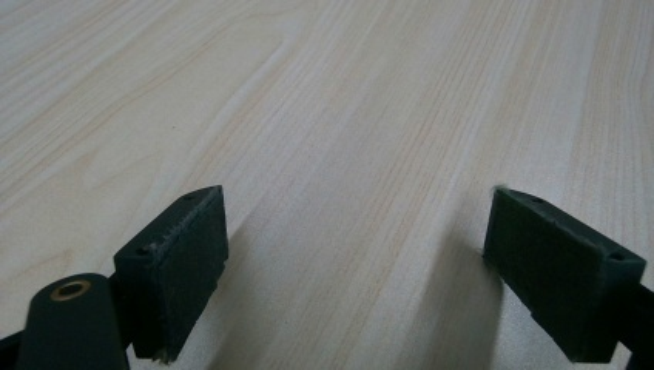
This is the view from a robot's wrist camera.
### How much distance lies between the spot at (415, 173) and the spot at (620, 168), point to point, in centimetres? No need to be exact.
7 centimetres

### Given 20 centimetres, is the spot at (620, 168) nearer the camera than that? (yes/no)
Yes

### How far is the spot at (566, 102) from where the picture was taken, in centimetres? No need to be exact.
13 centimetres

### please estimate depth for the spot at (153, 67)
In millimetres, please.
141 millimetres

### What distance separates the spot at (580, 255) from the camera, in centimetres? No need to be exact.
6 centimetres

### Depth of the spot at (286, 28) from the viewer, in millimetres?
154 millimetres

